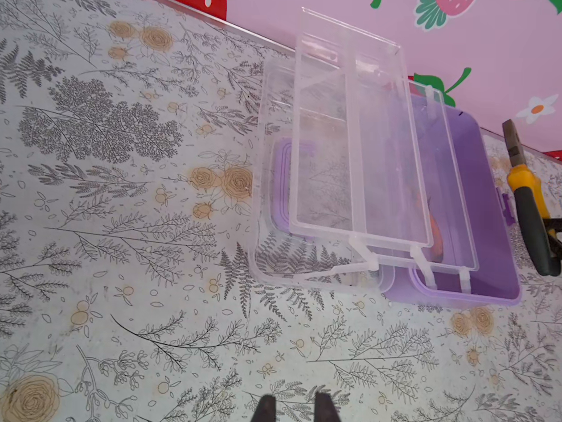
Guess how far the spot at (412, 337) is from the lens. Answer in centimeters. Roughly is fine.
Roughly 35cm.
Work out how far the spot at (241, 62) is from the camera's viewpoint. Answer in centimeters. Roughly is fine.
Roughly 46cm from the viewpoint.
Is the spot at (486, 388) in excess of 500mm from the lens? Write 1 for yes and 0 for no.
0
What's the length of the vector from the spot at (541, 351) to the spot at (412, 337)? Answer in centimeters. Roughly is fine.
Around 22cm.
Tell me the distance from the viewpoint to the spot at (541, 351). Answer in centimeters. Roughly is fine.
39cm or so.
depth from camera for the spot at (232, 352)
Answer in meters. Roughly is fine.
0.29m, roughly.
